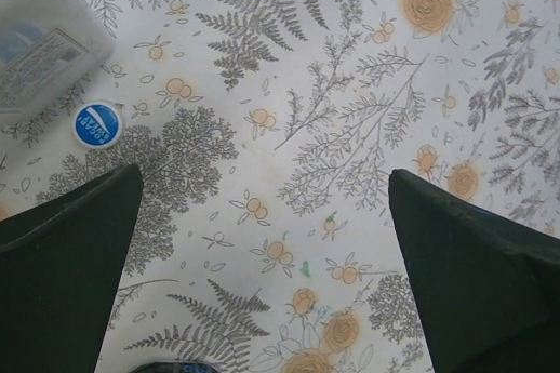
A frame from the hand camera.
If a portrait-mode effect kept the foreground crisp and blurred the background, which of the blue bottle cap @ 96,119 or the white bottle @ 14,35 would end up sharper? The white bottle.
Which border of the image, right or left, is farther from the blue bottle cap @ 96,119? Right.
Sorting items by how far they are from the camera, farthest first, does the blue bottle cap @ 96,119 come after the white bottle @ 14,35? No.
